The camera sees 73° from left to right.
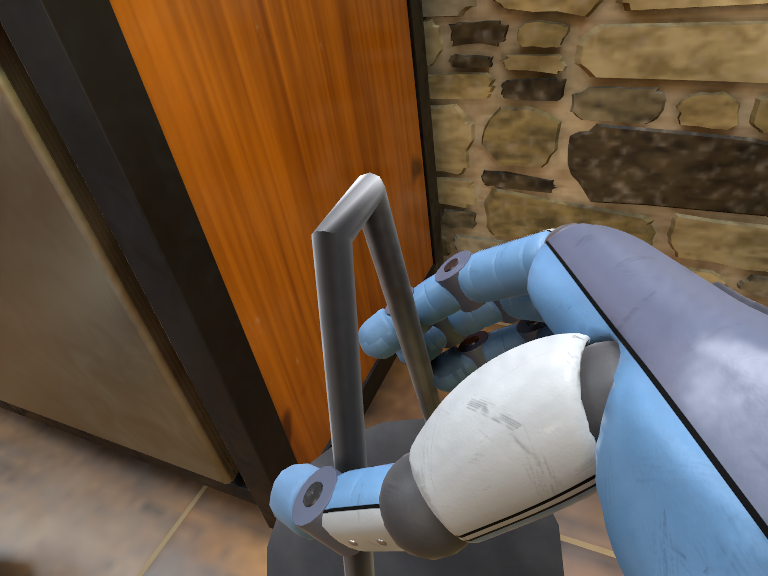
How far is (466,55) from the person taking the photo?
682 mm

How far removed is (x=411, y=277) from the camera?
0.772 m

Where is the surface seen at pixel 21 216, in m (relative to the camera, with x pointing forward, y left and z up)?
(0.373, 0.263, 0.052)

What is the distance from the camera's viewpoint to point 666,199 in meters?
0.687

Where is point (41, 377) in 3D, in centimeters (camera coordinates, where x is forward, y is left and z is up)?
(56.8, 37.8, -9.9)

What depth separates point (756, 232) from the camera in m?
0.665

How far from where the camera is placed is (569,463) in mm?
74

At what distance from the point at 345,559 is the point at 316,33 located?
0.450m

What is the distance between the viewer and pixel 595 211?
734 millimetres

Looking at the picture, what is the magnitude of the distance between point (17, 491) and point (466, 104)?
78.7 cm

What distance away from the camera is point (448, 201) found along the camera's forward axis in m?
0.823

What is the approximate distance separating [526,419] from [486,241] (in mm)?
782

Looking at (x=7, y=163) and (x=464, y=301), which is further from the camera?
(x=7, y=163)

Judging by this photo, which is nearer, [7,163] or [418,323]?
[418,323]

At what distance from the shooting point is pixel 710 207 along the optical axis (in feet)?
2.201

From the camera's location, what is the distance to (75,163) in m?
0.339

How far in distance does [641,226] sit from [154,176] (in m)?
0.643

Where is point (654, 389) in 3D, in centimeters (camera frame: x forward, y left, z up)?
(6.5, -3.4, -1.3)

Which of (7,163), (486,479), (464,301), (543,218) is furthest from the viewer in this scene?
(543,218)

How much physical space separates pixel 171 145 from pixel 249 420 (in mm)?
237

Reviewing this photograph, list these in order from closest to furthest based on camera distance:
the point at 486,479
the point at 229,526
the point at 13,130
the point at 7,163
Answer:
the point at 486,479, the point at 13,130, the point at 7,163, the point at 229,526

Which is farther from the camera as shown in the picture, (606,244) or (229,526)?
(229,526)
